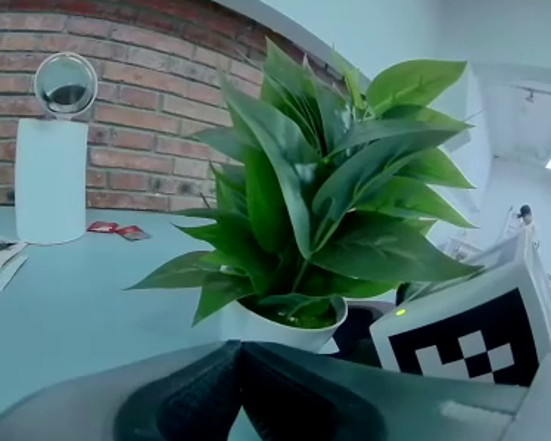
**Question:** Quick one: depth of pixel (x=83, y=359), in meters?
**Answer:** That's 0.125 meters.

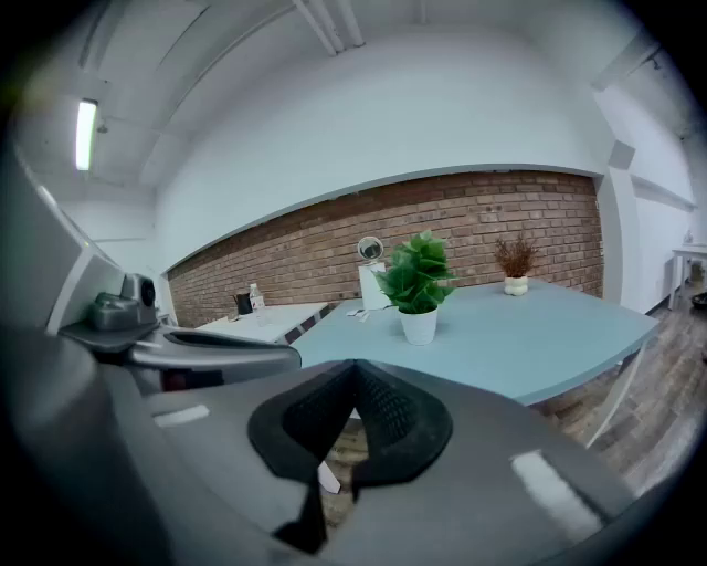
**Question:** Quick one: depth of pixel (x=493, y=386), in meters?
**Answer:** That's 0.208 meters.

